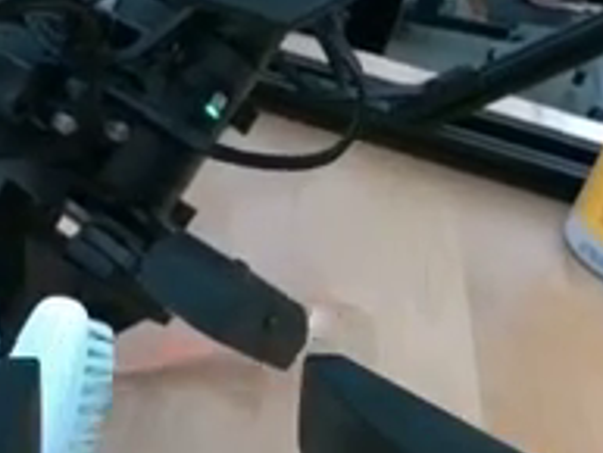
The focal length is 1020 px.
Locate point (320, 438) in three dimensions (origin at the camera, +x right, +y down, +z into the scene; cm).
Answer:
(0.1, 2.1, 10.3)

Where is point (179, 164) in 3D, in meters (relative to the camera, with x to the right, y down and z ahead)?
(-0.039, -0.020, 0.321)

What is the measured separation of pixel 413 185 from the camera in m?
0.643

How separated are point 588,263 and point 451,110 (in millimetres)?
132

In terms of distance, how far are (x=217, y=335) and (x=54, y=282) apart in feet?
0.210

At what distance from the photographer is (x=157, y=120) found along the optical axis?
0.311 meters

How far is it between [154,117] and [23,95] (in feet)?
0.143

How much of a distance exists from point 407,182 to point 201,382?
0.270 m

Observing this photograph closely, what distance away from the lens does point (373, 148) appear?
0.673 metres

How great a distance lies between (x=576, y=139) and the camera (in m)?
0.742

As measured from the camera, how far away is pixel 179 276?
0.986ft

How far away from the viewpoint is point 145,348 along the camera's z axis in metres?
0.416

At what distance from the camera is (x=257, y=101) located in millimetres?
671

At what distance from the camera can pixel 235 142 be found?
0.624 meters

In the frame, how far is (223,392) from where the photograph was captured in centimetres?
41.0

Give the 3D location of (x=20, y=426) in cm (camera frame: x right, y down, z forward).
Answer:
(-2.4, 1.7, 8.5)
